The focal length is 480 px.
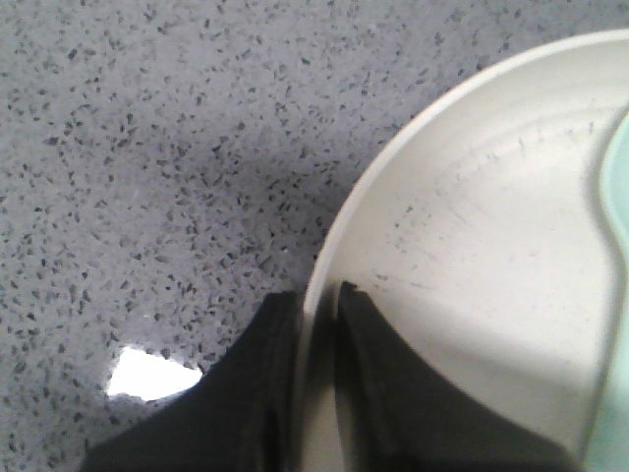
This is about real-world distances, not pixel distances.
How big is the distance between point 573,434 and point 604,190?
0.233 feet

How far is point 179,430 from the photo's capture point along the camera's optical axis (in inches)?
2.46

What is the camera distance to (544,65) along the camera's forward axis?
133 millimetres

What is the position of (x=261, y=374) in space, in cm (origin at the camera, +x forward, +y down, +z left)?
(8.0, 2.6, 0.9)

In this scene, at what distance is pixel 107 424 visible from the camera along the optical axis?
5.13 inches

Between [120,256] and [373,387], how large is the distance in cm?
9.2

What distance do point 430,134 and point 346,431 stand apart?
0.272ft

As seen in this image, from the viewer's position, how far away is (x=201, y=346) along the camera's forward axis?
0.135 m

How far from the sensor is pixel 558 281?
5.61 inches

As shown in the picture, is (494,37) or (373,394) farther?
(494,37)

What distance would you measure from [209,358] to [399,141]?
82 millimetres

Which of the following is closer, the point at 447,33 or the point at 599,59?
the point at 599,59

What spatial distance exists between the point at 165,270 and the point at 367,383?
0.080 metres

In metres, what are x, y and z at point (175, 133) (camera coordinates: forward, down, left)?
(0.147, -0.025, 0.042)

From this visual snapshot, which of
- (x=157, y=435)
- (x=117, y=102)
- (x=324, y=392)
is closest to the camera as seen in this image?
(x=157, y=435)

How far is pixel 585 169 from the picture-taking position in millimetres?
145

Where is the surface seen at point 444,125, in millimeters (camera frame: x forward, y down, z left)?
(139, -26, -37)

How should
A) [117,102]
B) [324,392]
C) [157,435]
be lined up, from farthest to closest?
[117,102], [324,392], [157,435]

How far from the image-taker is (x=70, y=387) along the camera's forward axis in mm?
132

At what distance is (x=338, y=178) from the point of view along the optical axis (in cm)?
14.5

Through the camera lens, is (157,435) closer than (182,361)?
Yes

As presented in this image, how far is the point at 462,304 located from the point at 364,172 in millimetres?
48

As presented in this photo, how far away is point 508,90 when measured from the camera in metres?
0.136
